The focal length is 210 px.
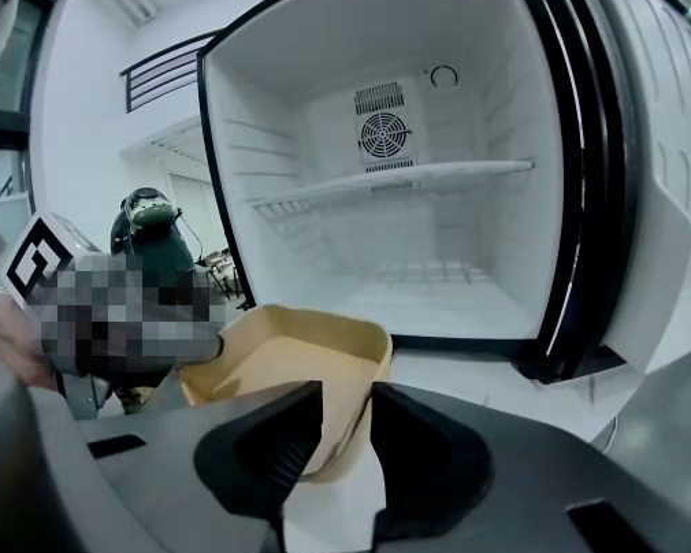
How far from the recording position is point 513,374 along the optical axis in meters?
0.190

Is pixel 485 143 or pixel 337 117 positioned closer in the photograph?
pixel 485 143

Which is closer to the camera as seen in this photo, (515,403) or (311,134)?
(515,403)

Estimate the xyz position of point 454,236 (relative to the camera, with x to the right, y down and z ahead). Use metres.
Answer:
(0.202, -0.075, 0.353)

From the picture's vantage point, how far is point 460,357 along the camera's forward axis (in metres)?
0.235

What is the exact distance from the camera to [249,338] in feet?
0.629

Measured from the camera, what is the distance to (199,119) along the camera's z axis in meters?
1.896

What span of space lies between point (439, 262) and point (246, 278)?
0.344 m

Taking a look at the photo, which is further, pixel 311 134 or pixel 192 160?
pixel 192 160

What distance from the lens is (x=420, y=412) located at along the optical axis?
0.221 feet

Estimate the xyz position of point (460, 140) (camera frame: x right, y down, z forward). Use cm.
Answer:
(19.3, -23.0, 28.7)

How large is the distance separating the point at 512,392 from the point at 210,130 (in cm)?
49.2

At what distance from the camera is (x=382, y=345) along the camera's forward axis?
14.7 centimetres

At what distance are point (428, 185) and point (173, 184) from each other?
465.8 centimetres

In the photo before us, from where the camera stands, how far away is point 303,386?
0.096 m

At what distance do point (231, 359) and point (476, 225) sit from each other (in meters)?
0.414

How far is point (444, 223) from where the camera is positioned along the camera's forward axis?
353 mm

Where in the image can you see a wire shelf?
(398,182)
